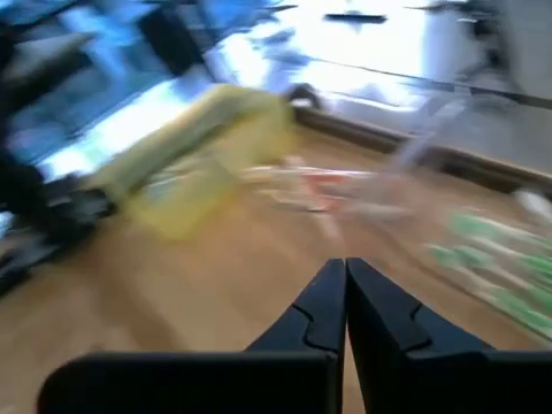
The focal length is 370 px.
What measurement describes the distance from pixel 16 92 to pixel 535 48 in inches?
88.95

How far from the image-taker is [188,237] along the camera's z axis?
0.492 m

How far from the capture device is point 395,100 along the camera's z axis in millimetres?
2026

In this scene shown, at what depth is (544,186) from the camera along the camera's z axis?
1.040 feet

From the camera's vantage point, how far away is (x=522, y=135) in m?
1.491

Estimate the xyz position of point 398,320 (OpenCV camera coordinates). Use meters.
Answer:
(0.022, 0.020, 0.065)

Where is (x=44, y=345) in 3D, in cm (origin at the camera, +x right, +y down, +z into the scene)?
(-26.6, 16.0, 45.6)

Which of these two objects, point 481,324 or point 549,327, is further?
point 481,324

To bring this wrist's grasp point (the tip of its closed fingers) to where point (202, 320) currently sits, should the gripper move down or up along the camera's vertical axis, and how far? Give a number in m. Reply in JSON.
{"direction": "down", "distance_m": 0.097}

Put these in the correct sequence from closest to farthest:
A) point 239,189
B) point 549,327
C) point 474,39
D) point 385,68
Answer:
point 549,327
point 239,189
point 474,39
point 385,68

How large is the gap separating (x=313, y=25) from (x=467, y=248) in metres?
3.420

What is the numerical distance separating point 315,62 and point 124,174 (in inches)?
95.84

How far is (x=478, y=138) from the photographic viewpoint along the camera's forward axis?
157.9cm

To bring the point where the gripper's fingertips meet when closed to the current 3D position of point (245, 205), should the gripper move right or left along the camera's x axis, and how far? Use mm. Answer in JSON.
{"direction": "left", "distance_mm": 60}

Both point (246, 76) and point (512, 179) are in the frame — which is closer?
point (512, 179)

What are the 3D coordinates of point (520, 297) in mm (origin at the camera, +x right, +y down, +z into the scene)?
(188, 70, 267)

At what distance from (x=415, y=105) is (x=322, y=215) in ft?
5.724

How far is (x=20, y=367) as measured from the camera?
446 millimetres

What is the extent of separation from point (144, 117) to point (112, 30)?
2.461ft

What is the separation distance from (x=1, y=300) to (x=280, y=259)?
41.8 centimetres

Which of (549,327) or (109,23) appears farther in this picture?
(109,23)

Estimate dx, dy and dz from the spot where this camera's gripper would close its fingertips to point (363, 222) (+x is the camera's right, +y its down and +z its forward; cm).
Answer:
(7.2, -0.2, 28.0)

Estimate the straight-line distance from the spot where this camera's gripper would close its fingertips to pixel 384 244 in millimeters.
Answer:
269

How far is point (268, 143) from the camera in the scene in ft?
1.718

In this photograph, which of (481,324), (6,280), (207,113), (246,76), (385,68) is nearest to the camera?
(481,324)

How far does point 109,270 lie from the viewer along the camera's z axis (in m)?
0.507

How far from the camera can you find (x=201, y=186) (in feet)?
1.594
